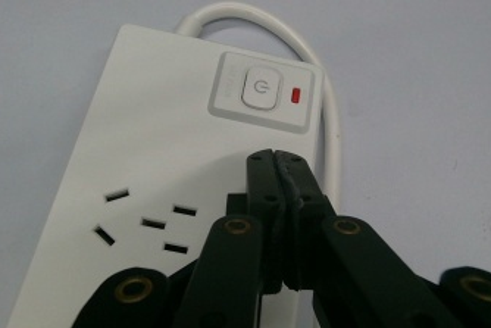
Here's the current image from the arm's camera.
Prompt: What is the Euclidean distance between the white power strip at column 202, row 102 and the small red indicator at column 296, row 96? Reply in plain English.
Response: The 3D distance between the white power strip at column 202, row 102 and the small red indicator at column 296, row 96 comes to 36 millimeters.

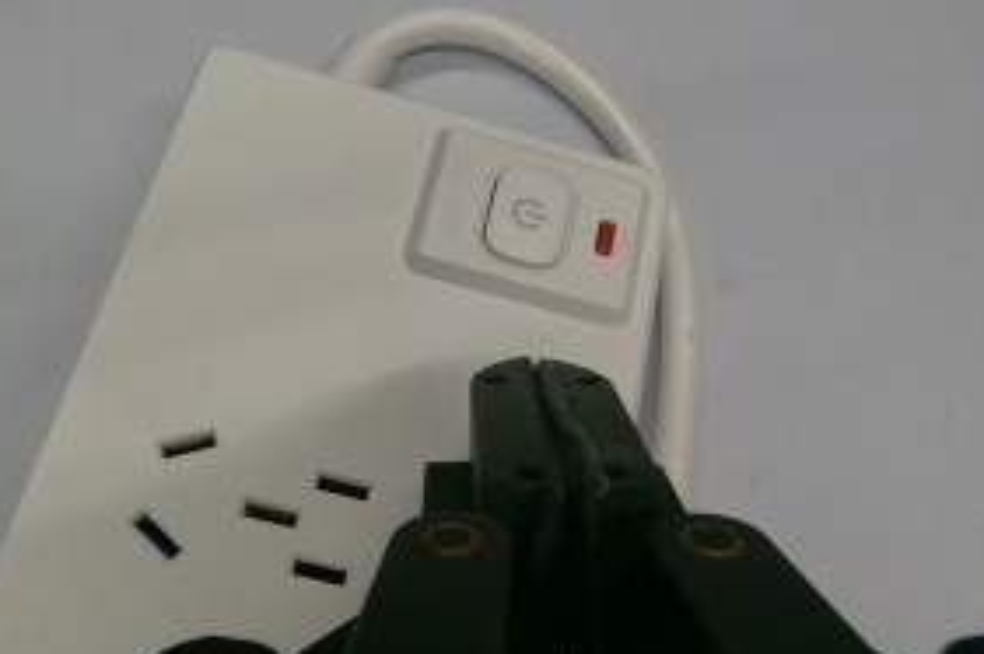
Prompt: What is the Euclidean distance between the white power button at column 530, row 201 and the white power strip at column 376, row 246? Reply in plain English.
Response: The 3D distance between the white power button at column 530, row 201 and the white power strip at column 376, row 246 comes to 27 millimeters.

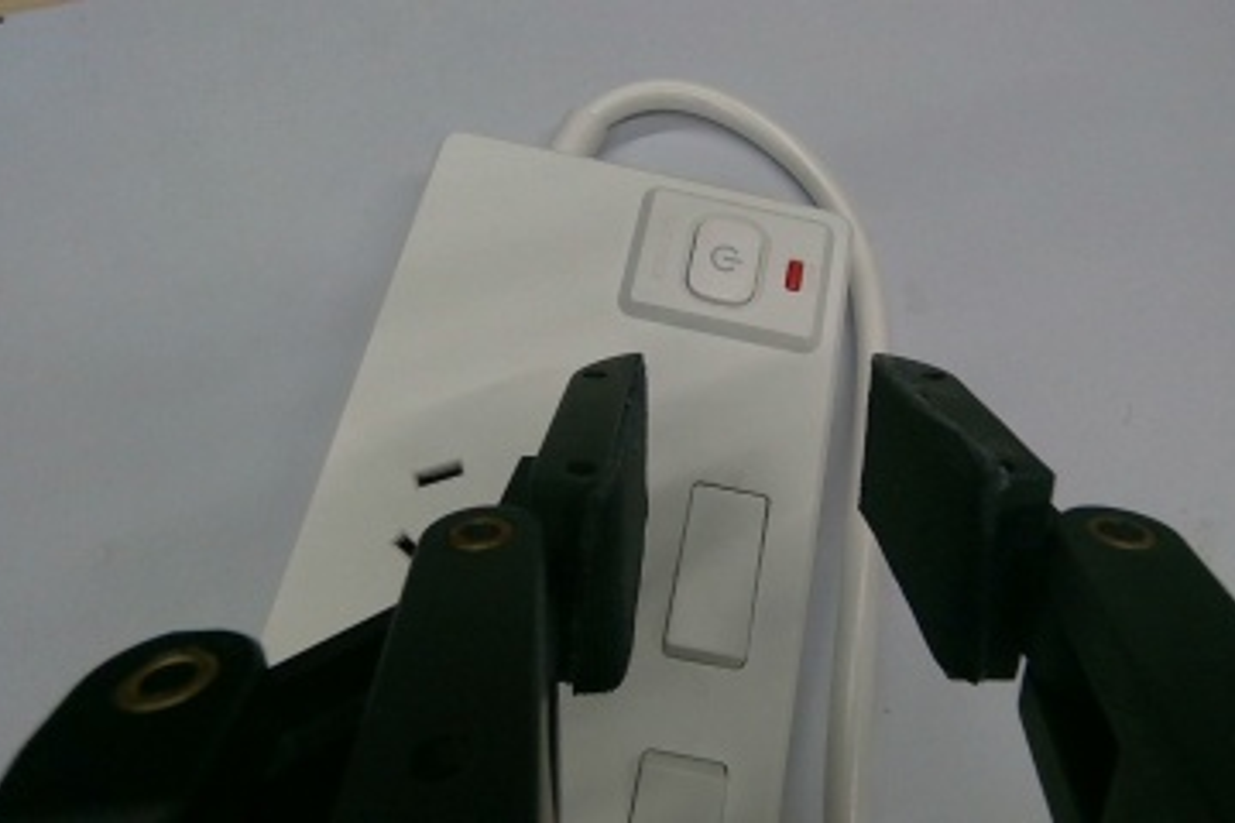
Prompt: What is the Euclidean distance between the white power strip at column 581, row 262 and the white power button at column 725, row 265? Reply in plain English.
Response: The 3D distance between the white power strip at column 581, row 262 and the white power button at column 725, row 265 comes to 28 millimeters.

